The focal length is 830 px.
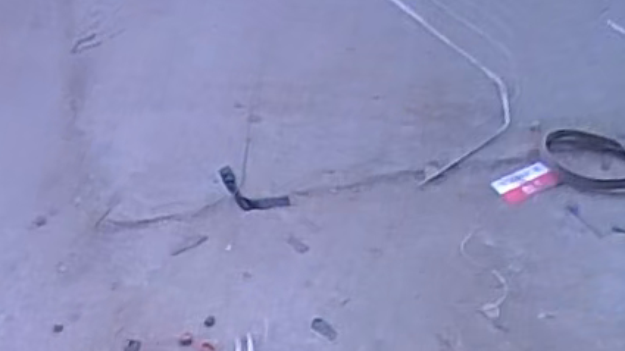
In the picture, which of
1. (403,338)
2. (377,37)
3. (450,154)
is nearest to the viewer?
(403,338)

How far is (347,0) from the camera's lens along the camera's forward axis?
150.6cm

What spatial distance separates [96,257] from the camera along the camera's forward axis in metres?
1.111

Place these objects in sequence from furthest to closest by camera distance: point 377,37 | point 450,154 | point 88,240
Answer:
point 377,37 → point 450,154 → point 88,240

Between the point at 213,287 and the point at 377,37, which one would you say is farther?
the point at 377,37

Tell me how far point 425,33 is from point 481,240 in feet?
1.454

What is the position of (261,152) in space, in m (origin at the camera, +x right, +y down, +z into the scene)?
(-0.077, -0.035, 1.243)

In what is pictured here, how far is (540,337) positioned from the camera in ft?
3.379

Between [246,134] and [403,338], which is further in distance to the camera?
[246,134]

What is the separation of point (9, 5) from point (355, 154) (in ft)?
2.517

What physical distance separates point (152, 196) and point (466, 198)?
45.0 cm

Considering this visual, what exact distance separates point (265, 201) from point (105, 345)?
0.307 metres

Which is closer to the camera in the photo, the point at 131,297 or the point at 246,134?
the point at 131,297

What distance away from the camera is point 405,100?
4.376ft

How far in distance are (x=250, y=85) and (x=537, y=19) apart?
0.504 meters

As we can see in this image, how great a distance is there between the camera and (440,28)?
1.438 m

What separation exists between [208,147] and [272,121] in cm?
11.4

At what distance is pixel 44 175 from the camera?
1.228 m

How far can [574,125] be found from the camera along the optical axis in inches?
50.18

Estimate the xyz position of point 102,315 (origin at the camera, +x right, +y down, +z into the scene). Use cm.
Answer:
(-27.0, 18.0, 105.2)

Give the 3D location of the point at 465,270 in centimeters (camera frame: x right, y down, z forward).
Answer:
(19.9, 12.5, 110.0)

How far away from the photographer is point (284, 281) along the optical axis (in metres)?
1.085

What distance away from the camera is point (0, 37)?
1.509m
